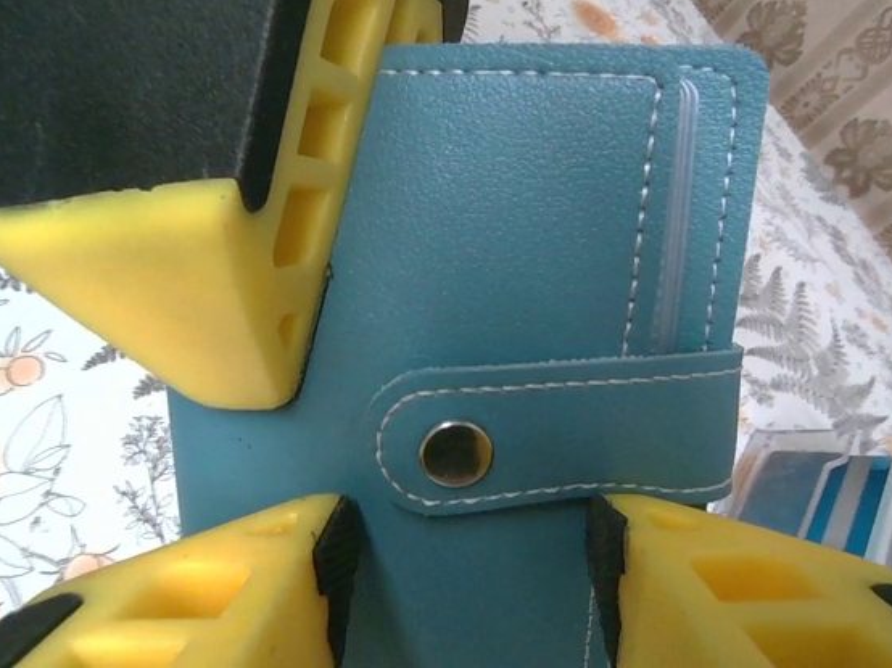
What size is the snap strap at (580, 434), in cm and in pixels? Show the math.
Physical span ~ 5.1 cm
Endpoints: (376, 449), (736, 424)
Apparent span = sqrt((736 - 376)**2 + (449 - 424)**2) = 361 px
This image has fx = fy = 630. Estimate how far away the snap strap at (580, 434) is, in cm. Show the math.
Depth = focal length * physical span / apparent span = 630 * 5.1 / 361 = 8.9 cm
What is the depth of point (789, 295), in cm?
40.6
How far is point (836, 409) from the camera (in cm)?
36.6
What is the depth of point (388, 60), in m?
0.079
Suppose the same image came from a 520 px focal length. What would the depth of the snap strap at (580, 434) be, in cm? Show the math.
Depth = focal length * physical span / apparent span = 520 * 5.1 / 361 = 7.3 cm
